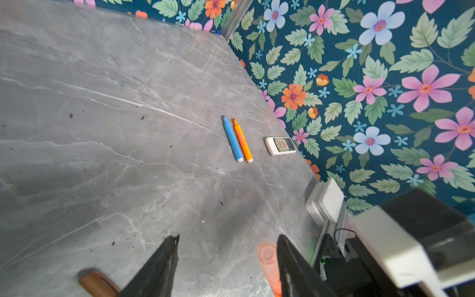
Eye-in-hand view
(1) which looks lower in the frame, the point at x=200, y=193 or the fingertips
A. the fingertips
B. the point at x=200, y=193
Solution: A
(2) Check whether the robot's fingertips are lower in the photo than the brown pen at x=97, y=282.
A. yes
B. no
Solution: B
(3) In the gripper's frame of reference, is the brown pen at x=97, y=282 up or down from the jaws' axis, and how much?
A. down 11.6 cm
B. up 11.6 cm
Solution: A
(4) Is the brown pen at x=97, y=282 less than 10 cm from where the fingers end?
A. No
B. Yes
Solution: A
